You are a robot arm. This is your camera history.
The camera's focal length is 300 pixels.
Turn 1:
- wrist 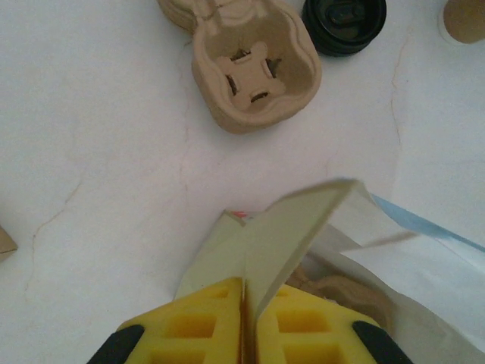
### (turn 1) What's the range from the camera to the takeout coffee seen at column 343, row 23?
Approx. 33.9 cm.

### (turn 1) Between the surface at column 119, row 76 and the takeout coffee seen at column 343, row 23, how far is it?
Approx. 25.9 cm.

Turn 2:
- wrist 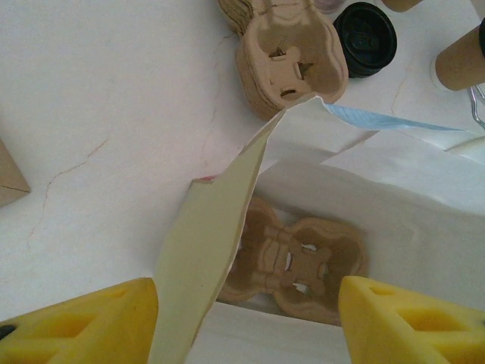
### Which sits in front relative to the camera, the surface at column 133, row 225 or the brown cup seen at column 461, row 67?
The surface at column 133, row 225.

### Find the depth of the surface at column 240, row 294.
Approx. 29.3 cm.

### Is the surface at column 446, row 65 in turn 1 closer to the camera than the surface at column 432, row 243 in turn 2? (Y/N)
N.

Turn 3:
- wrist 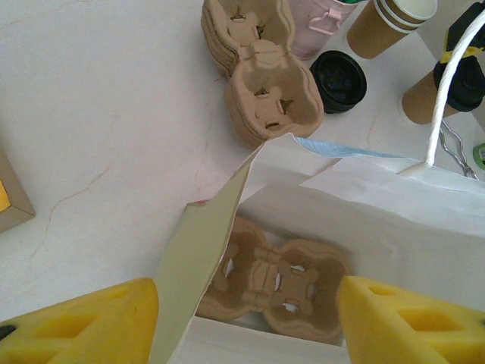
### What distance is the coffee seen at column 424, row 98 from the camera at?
Approx. 47.5 cm.

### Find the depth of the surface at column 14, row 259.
Approx. 29.4 cm.

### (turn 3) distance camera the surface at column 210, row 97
Approx. 40.9 cm.

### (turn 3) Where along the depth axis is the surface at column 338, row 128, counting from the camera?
Approx. 46.6 cm.

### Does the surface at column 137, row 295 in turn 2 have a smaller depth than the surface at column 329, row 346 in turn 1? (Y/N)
N.

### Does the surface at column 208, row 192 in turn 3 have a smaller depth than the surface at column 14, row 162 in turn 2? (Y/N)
N.

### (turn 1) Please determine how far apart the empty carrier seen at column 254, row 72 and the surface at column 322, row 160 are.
Approx. 12.9 cm.

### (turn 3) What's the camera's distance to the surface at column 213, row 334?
Approx. 33.3 cm.

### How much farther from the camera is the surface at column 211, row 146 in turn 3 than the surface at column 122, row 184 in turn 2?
7.8 cm.

